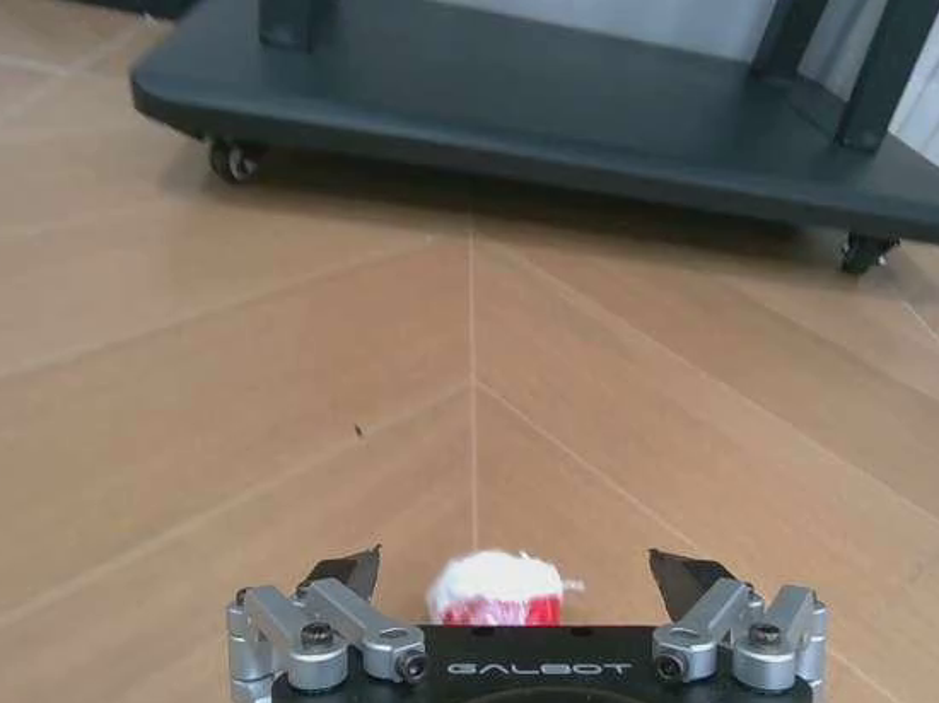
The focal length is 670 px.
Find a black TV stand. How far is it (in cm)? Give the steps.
Position in the image: (407, 81)
Opposite edges: (195, 136), (892, 136)
Span in pixels = 892 − 195 = 697 px
True span ≈ 60.6 cm
Distance = focal length × true span / span in pixels = 670 × 60.6 / 697 = 58.3 cm
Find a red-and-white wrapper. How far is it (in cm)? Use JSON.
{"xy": [485, 587], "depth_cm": 23.7}
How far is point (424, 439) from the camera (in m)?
0.360
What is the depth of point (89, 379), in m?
0.346
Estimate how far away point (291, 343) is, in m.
0.397
